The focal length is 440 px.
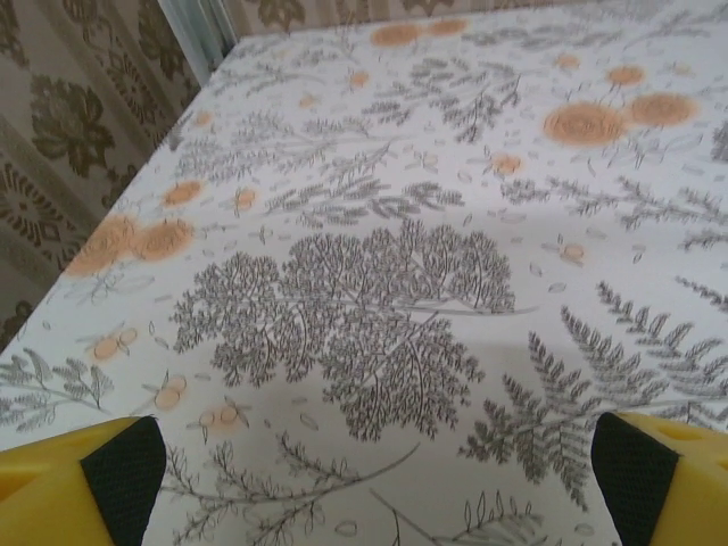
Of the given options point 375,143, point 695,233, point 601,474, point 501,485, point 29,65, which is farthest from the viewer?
point 29,65

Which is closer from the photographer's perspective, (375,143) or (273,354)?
(273,354)

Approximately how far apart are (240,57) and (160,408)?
31.5cm

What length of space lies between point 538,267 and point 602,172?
70 mm

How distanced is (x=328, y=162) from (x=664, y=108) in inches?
7.42

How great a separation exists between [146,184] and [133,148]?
113 millimetres

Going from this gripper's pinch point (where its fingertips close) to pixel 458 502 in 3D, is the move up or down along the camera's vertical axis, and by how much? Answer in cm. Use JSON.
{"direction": "down", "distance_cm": 3.8}

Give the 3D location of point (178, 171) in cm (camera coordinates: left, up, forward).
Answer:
(12.3, 6.7, 28.7)

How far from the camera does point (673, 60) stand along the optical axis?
264mm

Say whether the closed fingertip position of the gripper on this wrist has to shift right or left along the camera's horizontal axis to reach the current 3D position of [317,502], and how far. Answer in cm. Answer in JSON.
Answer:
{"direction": "left", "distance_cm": 1.9}

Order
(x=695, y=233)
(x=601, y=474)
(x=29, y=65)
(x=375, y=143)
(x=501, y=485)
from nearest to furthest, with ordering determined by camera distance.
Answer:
(x=601, y=474)
(x=501, y=485)
(x=695, y=233)
(x=375, y=143)
(x=29, y=65)

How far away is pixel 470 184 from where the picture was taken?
229 millimetres

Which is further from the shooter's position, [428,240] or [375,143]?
[375,143]

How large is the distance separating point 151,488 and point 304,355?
96mm

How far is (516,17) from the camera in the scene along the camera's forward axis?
0.333 m

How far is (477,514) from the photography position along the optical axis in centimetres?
13.7

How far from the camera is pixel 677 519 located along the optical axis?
0.069m

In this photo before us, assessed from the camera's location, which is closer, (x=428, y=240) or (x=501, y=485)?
(x=501, y=485)

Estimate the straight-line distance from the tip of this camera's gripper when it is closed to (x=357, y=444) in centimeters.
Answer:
6.9

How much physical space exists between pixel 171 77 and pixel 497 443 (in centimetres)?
42.0

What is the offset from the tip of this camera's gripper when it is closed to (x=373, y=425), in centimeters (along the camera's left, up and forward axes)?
(0.0, -2.1, 6.7)

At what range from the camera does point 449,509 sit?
13.9cm

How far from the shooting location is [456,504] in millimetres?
140

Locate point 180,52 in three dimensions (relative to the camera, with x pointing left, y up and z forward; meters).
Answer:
(0.179, 0.210, 0.418)

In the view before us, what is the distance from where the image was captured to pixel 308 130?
289mm

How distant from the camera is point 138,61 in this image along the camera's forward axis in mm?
372

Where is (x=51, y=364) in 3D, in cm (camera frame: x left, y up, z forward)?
(14.8, -4.3, 20.5)
